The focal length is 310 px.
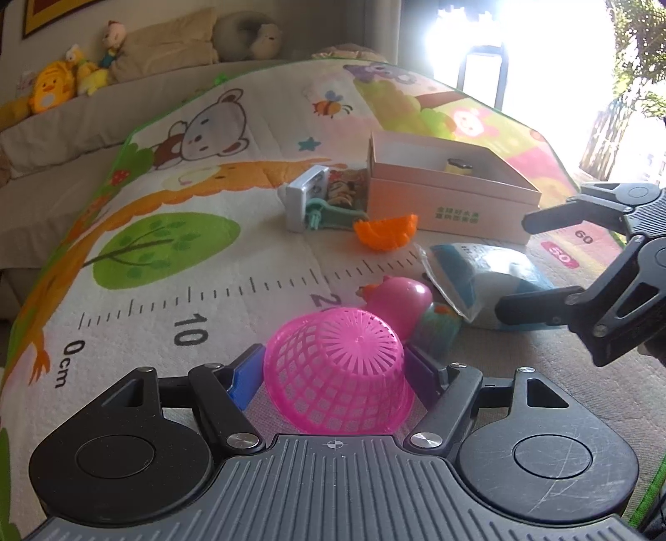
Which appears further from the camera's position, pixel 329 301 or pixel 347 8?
pixel 347 8

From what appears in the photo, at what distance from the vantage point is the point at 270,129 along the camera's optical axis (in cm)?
60.8

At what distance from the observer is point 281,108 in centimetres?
60.9

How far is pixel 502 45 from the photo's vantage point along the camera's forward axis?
1829 mm

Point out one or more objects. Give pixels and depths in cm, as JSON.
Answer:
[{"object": "teal toy", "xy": [437, 329], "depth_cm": 17.7}, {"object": "pink basket", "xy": [337, 373], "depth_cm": 12.2}, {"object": "ridged orange plastic shell", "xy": [385, 233], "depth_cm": 27.5}, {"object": "play mat", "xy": [175, 258], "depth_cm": 26.3}]

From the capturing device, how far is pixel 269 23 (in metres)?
1.013

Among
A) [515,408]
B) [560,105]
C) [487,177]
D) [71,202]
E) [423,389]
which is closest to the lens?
[515,408]

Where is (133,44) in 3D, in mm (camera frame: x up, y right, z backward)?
(992, -868, -846)

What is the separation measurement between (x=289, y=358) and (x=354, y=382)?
0.096 feet

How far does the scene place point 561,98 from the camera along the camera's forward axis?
1566 millimetres

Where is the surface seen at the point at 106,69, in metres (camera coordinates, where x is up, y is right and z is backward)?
(0.878, -0.980, -0.837)

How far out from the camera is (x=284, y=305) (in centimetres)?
22.4

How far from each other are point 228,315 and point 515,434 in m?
0.194

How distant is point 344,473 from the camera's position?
0.168ft

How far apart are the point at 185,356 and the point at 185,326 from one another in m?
0.028

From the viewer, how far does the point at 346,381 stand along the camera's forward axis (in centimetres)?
12.1

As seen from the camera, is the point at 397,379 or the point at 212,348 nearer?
the point at 397,379

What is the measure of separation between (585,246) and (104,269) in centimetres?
59.0
